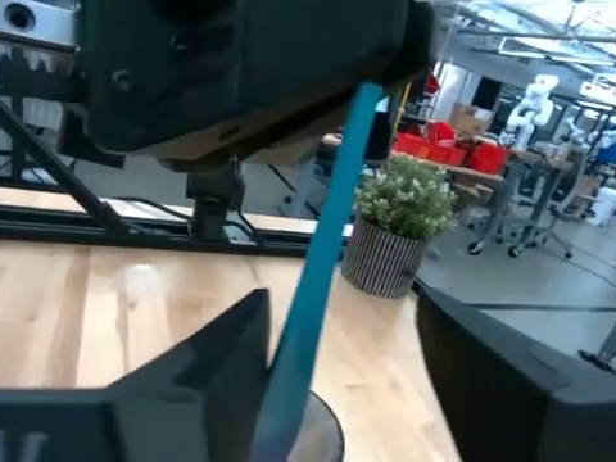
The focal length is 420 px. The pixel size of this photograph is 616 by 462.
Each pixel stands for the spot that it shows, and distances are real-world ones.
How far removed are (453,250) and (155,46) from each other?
3.31m

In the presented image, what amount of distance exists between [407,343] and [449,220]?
206 mm

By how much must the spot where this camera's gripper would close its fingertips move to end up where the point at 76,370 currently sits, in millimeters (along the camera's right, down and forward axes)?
(-232, 115, 282)

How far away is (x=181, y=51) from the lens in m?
0.09

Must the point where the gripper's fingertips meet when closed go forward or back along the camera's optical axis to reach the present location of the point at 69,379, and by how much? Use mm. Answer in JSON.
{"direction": "forward", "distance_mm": 271}

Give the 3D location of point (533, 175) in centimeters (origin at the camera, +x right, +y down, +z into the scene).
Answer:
(182.3, -45.2, 334.9)

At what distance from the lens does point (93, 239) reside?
599mm

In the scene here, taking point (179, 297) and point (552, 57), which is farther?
point (552, 57)

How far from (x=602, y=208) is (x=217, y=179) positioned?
4.80m

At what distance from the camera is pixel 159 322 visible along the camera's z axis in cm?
48.7

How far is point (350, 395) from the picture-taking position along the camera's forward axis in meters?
0.46

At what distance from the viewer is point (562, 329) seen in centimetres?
243.8

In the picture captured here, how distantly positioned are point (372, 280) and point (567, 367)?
619mm

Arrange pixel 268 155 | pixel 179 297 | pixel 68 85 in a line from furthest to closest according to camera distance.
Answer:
pixel 179 297, pixel 268 155, pixel 68 85

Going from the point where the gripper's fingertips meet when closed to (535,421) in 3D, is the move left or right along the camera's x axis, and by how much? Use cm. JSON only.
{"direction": "right", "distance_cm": 2.4}

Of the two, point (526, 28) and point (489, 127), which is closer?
point (489, 127)

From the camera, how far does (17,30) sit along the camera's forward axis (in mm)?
104

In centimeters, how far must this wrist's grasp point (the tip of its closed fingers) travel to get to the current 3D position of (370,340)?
48.4

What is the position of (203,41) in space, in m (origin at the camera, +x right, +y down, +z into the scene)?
(-0.023, -0.042, 0.090)

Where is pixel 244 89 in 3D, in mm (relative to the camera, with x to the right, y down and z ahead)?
(-14, -31, 89)

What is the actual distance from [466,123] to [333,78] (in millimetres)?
3431

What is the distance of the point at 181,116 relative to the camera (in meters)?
0.10

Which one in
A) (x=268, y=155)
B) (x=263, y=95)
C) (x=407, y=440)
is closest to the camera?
(x=263, y=95)

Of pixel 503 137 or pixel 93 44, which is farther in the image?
pixel 503 137

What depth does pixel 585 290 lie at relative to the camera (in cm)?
314.4

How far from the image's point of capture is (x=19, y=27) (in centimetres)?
10.6

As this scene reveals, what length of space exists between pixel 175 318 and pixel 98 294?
0.330 feet
